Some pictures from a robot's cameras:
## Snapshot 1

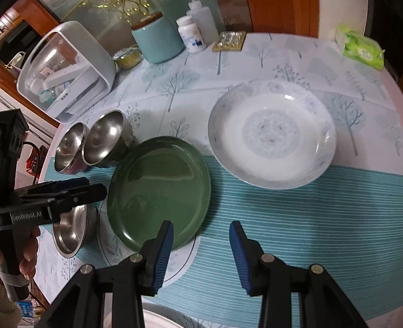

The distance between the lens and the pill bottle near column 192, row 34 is 0.320 m.
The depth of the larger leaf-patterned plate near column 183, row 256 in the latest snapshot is 0.197 m.
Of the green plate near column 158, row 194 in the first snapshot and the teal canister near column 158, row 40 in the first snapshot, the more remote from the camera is the teal canister.
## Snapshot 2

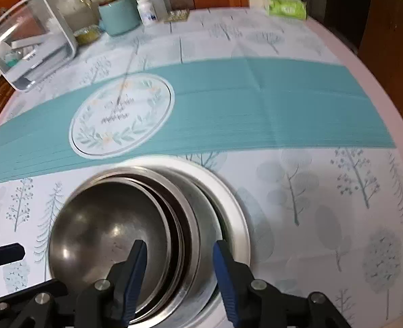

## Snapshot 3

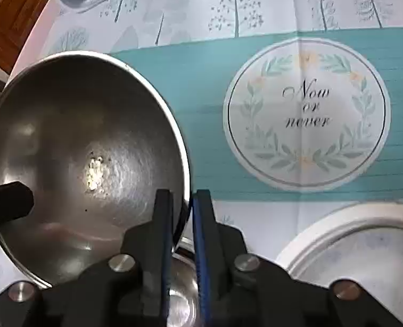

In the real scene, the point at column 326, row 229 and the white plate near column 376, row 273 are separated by 0.069 m, point to point.
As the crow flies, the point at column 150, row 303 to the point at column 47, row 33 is 0.674 m.
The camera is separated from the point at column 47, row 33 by 0.589 m.
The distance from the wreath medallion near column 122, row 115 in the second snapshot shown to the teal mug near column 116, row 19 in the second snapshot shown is 0.427 m.
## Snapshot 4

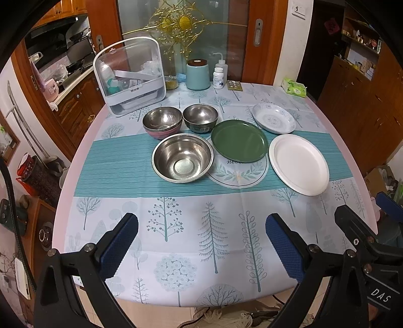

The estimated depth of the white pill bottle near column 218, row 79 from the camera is 0.611 m.
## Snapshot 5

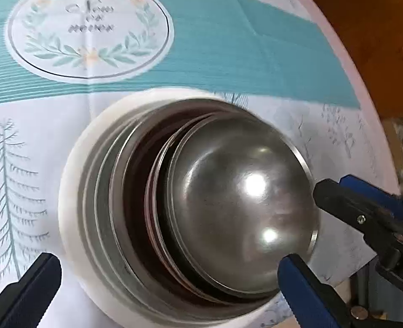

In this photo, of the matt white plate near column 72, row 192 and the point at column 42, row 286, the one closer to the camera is the point at column 42, row 286.
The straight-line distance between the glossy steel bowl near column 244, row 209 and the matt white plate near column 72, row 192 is 0.119 m.
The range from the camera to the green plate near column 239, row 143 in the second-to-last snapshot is 0.441 m.
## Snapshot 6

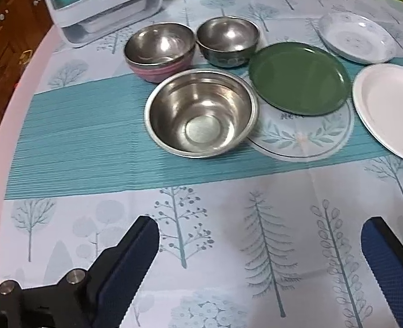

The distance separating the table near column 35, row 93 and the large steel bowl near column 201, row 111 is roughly 0.371 m.
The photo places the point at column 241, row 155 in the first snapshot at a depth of 0.225 m.
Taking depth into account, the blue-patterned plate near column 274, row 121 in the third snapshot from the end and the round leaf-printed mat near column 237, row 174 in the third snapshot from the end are 0.286 m apart.
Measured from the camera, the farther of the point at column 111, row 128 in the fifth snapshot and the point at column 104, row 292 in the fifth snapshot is the point at column 111, row 128 in the fifth snapshot.
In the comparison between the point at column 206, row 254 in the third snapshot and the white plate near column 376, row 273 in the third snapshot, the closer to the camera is the point at column 206, row 254 in the third snapshot.
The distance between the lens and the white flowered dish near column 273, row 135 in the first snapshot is 0.225 m.
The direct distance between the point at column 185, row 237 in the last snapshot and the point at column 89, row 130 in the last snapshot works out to 0.236 m.
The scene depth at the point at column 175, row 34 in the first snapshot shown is 0.344 m.
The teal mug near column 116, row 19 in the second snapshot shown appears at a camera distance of 0.489 m.
